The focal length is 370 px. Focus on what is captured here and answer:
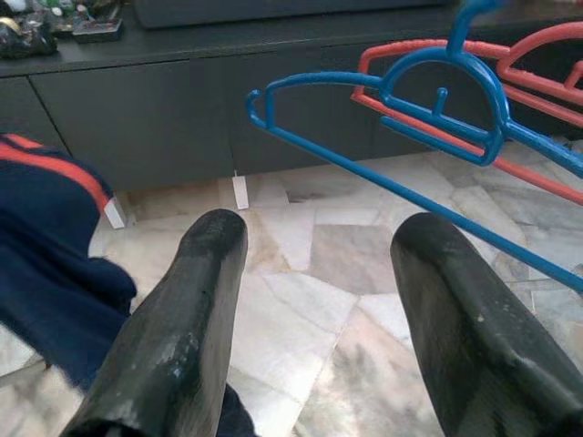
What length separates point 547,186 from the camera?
232 mm

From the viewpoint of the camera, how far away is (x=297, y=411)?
2.390 ft

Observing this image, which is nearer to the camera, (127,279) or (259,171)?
(127,279)

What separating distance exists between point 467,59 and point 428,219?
10.6cm

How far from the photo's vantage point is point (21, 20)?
2.351ft

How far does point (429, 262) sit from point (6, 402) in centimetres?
95.4

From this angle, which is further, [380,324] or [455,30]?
[380,324]

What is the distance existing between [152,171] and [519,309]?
91.8 centimetres

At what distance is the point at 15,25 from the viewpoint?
2.279 feet

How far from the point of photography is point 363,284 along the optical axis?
3.099ft

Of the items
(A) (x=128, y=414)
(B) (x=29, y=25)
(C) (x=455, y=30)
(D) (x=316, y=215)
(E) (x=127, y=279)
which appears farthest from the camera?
(D) (x=316, y=215)

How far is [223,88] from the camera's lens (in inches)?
30.33

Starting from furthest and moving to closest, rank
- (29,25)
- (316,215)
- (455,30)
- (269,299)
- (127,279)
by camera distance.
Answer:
(316,215), (269,299), (29,25), (127,279), (455,30)

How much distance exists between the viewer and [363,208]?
1143 mm

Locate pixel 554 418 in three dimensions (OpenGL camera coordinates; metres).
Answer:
(0.046, -0.035, -0.064)

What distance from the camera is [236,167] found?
0.92 meters

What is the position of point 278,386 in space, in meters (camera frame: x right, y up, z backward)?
(-0.031, -0.355, -0.763)

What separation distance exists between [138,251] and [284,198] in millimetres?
467

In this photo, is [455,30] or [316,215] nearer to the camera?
[455,30]

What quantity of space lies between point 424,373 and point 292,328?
31.50 inches

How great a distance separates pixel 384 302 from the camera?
2.971 ft

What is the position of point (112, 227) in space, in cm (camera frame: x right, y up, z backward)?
(-54.5, -2.5, -108.8)

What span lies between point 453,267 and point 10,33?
0.92 metres
